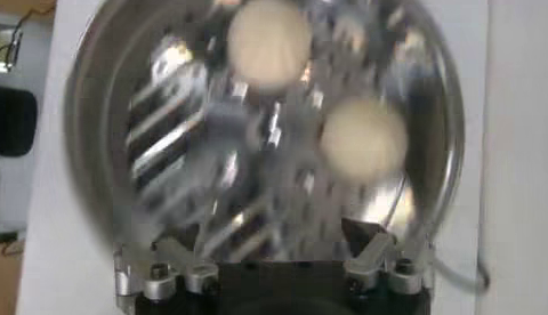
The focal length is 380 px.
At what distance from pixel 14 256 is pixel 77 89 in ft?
3.726

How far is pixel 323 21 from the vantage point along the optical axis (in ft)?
1.135

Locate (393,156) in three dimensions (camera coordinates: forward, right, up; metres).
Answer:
(0.312, 0.098, 0.001)

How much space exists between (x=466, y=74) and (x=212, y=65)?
0.381 metres

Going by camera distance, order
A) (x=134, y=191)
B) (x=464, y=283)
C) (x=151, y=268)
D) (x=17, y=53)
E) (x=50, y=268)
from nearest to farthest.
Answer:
1. (x=151, y=268)
2. (x=134, y=191)
3. (x=50, y=268)
4. (x=464, y=283)
5. (x=17, y=53)

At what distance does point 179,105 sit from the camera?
0.337m

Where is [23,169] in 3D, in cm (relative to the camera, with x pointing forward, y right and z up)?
(91.1, -62.5, -3.0)

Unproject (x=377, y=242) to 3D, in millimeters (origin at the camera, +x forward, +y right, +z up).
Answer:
(184, 50, -41)

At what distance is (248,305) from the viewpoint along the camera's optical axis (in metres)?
0.145

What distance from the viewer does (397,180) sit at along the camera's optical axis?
337mm

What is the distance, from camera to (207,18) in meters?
0.342

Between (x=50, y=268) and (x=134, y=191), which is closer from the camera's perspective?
(x=134, y=191)

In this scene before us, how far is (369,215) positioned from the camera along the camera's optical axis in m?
0.349

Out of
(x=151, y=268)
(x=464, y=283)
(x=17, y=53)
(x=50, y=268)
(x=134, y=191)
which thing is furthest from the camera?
(x=17, y=53)

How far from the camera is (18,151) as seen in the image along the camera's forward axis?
0.904 m

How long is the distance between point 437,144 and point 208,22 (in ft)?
0.744

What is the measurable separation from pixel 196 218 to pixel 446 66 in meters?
0.242

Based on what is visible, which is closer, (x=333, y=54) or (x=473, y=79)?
(x=333, y=54)

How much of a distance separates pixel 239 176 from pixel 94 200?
0.404 feet

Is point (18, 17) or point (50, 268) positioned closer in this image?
point (50, 268)

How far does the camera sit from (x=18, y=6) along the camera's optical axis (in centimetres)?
117.5

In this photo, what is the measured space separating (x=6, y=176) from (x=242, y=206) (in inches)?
33.64

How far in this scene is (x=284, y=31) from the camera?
28.2 cm
